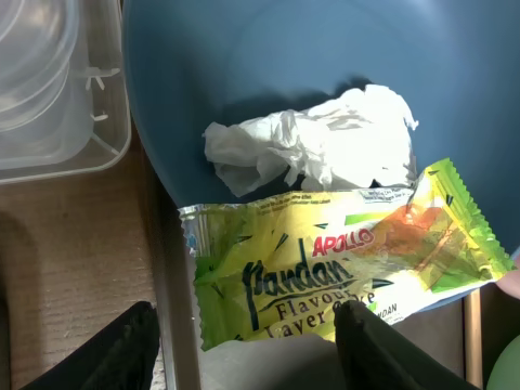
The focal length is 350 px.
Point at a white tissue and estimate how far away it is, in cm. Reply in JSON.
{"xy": [341, 141], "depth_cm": 14.5}
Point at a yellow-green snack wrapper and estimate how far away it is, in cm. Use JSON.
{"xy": [391, 248], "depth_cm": 13.5}
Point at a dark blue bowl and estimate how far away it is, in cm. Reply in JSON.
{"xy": [233, 60], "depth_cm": 17.1}
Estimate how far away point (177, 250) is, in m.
0.16
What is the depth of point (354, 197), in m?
0.14
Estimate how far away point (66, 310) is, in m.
0.15
